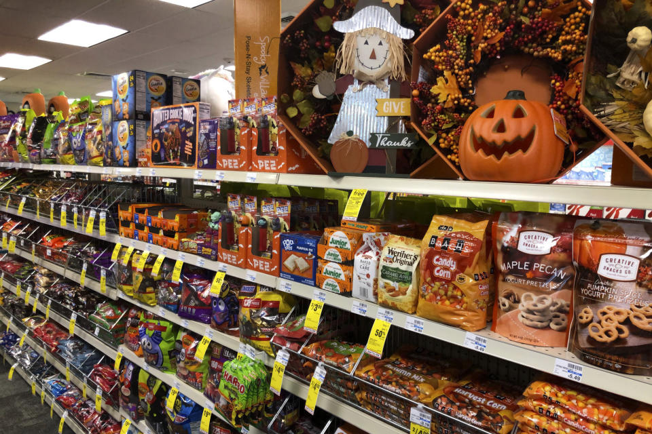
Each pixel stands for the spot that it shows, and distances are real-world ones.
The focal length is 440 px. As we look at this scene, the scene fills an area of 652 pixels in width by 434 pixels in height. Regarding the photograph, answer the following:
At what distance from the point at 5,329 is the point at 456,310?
561cm

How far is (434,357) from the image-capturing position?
170 cm

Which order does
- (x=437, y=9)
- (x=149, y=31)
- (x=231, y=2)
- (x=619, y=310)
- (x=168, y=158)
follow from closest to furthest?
(x=619, y=310)
(x=437, y=9)
(x=168, y=158)
(x=231, y=2)
(x=149, y=31)

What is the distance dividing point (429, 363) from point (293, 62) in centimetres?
126

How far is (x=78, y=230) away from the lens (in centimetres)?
317

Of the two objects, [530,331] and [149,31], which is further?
[149,31]

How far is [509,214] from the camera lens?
4.03ft

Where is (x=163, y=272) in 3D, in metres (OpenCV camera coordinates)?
(-0.95, 0.33, 2.55)

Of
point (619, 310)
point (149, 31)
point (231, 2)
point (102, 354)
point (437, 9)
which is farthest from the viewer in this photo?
point (149, 31)

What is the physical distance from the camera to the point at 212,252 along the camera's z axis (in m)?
2.19

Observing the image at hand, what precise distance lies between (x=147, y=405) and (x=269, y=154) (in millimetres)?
1738

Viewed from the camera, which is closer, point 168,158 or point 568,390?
point 568,390

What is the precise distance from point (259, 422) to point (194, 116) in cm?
148

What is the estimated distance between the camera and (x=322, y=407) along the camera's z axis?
1661 millimetres

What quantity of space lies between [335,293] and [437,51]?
877 mm

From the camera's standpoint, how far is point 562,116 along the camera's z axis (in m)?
1.22

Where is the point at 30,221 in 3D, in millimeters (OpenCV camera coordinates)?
(-3005, 45, 4477)

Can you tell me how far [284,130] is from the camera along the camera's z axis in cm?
178

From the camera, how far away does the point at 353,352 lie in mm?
1687

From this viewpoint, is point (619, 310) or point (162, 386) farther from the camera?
point (162, 386)

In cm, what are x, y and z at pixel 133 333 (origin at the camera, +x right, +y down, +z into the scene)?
(-120, 73, 275)

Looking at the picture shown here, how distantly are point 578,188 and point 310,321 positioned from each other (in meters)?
1.01

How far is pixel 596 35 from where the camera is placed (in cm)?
105
